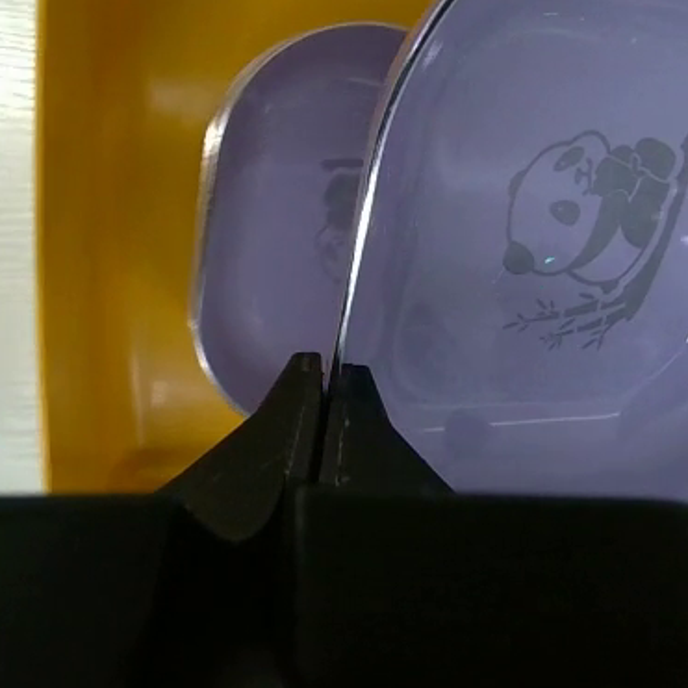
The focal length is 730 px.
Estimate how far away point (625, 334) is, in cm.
21.5
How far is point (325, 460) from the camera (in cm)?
9.1
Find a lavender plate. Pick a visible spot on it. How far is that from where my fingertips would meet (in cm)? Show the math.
Where the fingertips would meet: at (331, 373), depth: about 14.9 cm
Lavender plate: at (290, 136), depth: about 25.7 cm
Forward = object depth - fingertip depth = 25.7 - 14.9 = 10.8 cm
Right of the fingertips: about -1.9 cm
Down from the fingertips: about -7.2 cm
Distance = sqrt(forward^2 + right^2 + down^2) = sqrt(10.8^2 + (-1.9)^2 + (-7.2)^2) = 13.1 cm
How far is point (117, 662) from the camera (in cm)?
3.3
